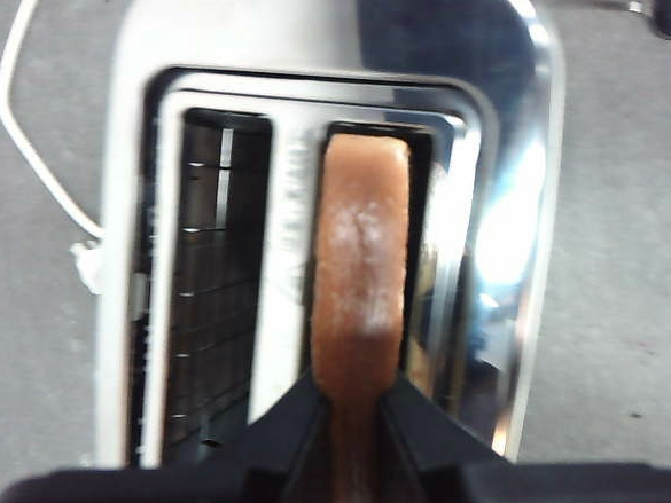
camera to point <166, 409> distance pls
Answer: Point <166, 409> sits about 201 millimeters away.
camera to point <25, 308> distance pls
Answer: Point <25, 308> sits about 470 millimeters away.
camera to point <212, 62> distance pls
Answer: Point <212, 62> sits about 173 millimeters away.
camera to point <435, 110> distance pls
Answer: Point <435, 110> sits about 150 millimeters away.
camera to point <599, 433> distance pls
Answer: Point <599, 433> sits about 314 millimeters away.
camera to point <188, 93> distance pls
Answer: Point <188, 93> sits about 179 millimeters away.
